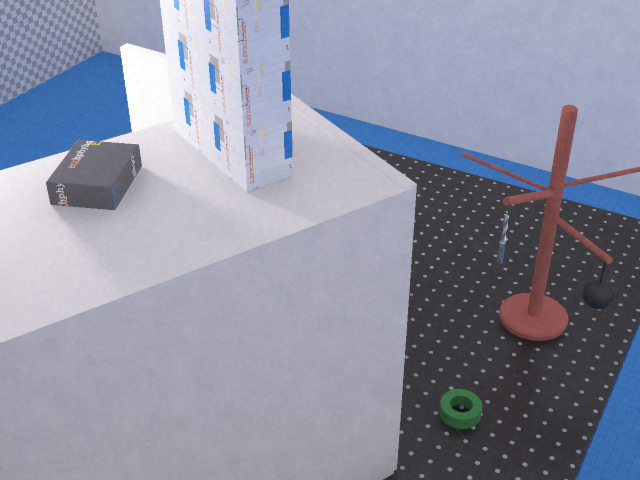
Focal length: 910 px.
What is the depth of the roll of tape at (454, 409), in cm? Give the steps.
Actual size ≈ 5.7 cm
Edges: (440, 409), (481, 409)
Apparent size = 481 − 440 = 41 px
Depth = focal length × actual size ÷ apparent size = 910 × 5.7 ÷ 41 = 126.5 cm
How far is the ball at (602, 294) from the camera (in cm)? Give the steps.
Actual size ≈ 4.1 cm
Edges: (583, 294), (614, 294)
Apparent size = 614 − 583 = 31 px
Depth = focal length × actual size ÷ apparent size = 910 × 4.1 ÷ 31 = 120.4 cm
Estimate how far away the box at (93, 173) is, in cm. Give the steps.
Actual size ≈ 7.9 cm
Edges: (54, 171), (134, 177)
Apparent size = √((134 − 54)² + (177 − 171)²) = 80 px
Depth = focal length × actual size ÷ apparent size = 910 × 7.9 ÷ 80 = 89.9 cm
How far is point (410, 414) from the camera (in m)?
1.28
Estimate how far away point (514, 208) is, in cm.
170.0
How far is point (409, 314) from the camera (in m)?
1.45
